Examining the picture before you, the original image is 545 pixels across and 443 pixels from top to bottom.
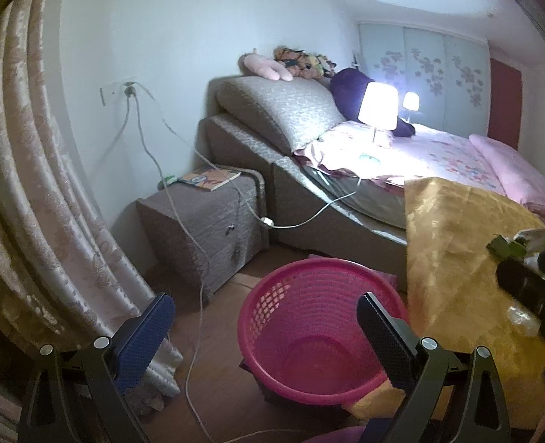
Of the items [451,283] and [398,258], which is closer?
[451,283]

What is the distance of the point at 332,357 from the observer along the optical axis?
0.36m

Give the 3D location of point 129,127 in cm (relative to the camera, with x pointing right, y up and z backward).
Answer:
(-58.5, 40.1, -75.4)

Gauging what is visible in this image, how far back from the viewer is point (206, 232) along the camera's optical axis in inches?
31.70

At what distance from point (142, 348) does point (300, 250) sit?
3.646 feet

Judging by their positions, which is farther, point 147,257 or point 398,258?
point 147,257

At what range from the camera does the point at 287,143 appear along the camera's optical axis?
3.266 ft

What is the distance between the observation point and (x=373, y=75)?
2846 mm

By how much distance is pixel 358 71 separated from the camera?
136.2 centimetres

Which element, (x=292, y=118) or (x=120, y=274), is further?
(x=292, y=118)

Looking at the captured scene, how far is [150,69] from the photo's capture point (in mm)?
726

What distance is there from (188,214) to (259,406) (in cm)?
69.1

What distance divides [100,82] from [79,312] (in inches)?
32.77

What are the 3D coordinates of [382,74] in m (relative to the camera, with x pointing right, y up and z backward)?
(1.749, 2.350, -2.749)

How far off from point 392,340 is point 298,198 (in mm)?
915

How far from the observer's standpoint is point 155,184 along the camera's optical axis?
938mm

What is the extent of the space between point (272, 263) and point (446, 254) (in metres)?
0.92

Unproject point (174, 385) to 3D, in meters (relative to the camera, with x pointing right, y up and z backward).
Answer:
(-0.319, -0.534, -0.551)

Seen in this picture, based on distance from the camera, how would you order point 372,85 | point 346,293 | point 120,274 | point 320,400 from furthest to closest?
point 372,85 > point 120,274 > point 346,293 > point 320,400

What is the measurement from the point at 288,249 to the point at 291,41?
161.7 cm

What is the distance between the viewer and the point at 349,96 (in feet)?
4.55

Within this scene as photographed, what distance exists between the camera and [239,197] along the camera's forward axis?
0.91 m

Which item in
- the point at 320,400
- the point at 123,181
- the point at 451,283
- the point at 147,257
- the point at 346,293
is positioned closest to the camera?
the point at 320,400
